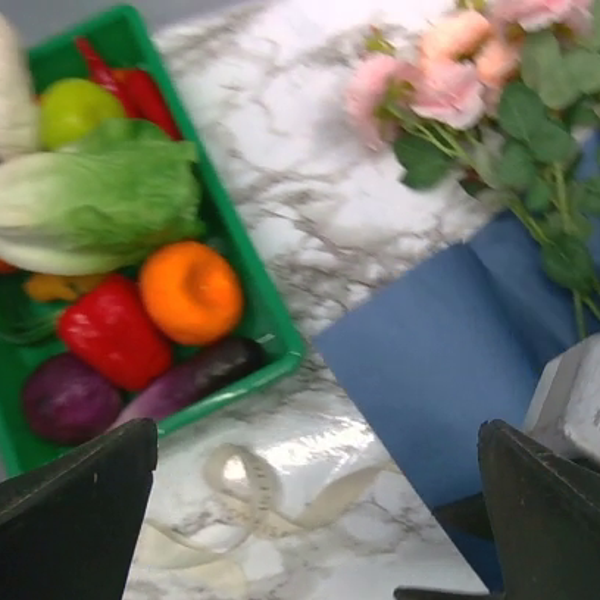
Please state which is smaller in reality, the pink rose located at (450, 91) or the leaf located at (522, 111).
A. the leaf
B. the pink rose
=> A
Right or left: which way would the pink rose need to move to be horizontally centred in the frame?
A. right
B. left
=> B
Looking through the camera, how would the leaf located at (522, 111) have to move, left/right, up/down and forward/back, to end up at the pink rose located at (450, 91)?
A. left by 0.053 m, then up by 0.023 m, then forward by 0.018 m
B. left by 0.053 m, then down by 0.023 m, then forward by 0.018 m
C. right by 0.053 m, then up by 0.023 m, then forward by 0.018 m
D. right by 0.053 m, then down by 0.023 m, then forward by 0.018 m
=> A
